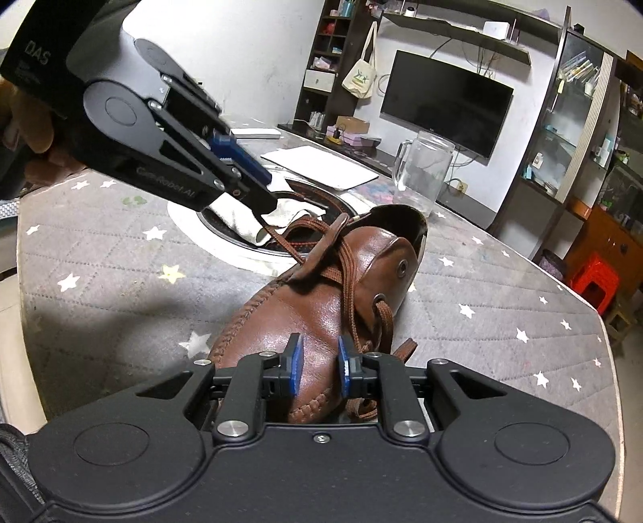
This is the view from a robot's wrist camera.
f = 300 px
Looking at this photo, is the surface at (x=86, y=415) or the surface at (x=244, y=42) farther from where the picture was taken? It would be the surface at (x=244, y=42).
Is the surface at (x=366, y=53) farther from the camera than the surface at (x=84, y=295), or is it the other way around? The surface at (x=366, y=53) lies farther out.
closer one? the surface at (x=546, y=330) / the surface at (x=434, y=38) The surface at (x=546, y=330) is nearer.
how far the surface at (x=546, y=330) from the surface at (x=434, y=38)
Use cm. It's about 249.2 cm.
